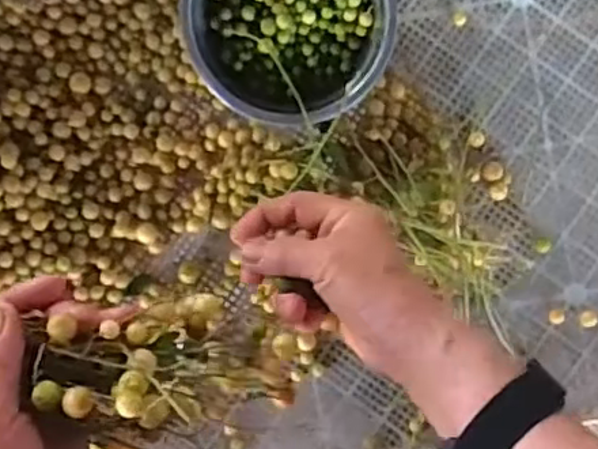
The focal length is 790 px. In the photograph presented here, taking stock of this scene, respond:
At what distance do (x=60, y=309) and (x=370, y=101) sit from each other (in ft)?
1.473

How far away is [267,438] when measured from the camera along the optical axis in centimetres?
77.2

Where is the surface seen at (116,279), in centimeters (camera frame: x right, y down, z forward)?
(-17.3, 5.2, 75.0)

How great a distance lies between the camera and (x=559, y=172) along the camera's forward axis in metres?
0.751

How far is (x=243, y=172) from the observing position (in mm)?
750

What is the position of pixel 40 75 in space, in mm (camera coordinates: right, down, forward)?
(-239, -138, 730)

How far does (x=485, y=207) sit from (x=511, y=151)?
0.196 feet

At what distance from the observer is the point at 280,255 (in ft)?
1.387

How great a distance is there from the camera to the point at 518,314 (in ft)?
2.479

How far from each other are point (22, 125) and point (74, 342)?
420mm

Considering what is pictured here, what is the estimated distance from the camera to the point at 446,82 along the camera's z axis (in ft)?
2.471

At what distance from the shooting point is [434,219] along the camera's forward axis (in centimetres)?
72.4

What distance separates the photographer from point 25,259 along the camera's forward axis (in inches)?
29.06

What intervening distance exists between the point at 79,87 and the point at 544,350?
1.659 ft

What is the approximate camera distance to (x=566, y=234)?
2.464 ft

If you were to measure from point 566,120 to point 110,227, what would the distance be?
1.456 feet

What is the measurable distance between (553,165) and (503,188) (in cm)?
5.3

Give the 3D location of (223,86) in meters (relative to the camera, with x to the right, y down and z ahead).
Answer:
(-0.070, -0.128, 0.732)
